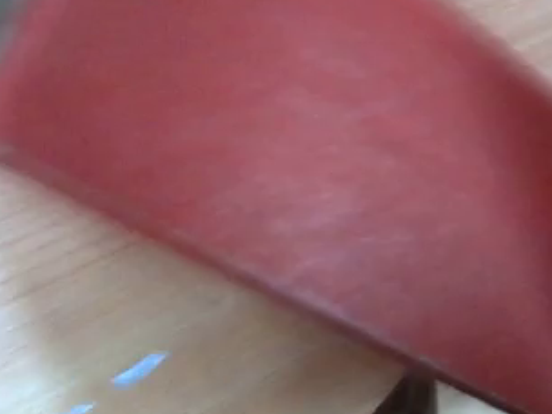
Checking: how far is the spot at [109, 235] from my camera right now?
Close to 13.4 cm.
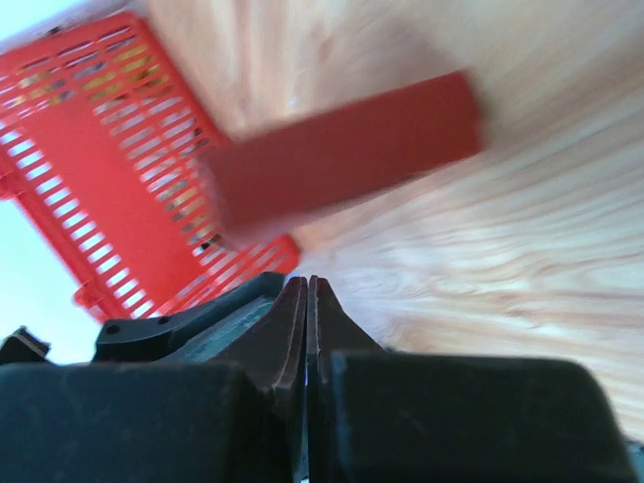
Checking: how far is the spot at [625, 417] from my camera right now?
Close to 16.2 cm.
